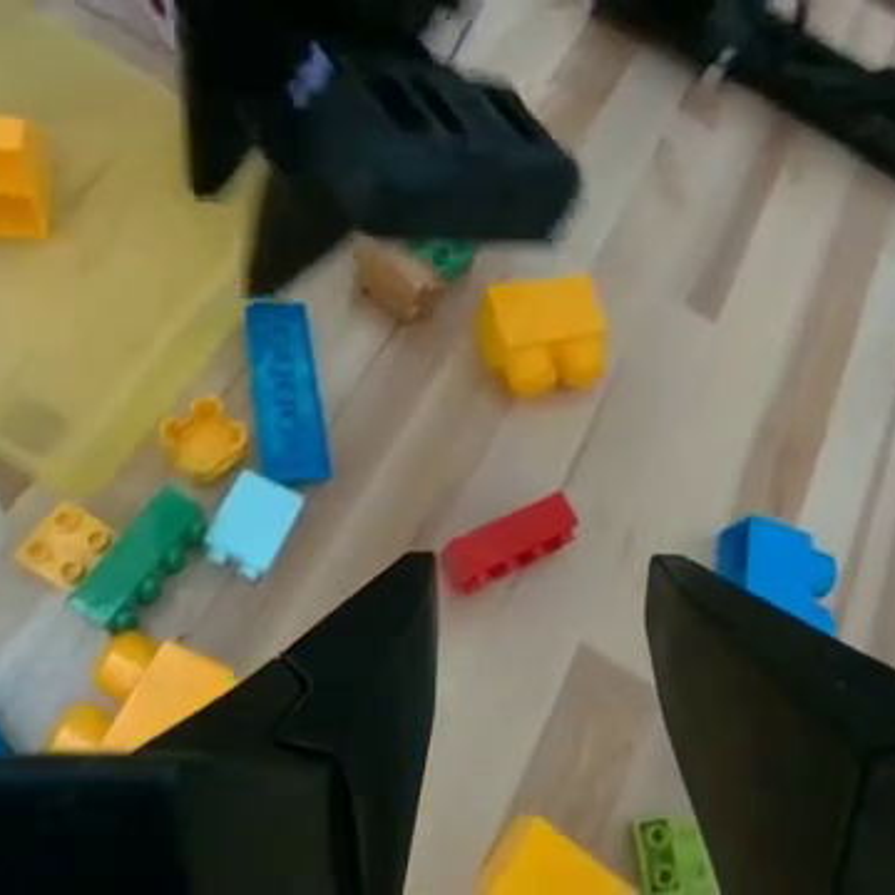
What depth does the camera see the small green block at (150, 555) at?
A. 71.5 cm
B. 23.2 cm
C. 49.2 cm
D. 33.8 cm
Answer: D.
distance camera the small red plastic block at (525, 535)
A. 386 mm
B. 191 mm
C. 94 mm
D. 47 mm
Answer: A.
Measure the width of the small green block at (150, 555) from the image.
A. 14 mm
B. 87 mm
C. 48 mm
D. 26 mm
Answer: D.
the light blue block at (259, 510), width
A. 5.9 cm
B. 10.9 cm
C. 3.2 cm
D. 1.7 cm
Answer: C.
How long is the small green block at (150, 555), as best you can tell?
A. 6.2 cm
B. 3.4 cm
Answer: A.
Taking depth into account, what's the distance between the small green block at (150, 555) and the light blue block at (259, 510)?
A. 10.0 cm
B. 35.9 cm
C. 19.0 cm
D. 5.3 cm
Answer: D.
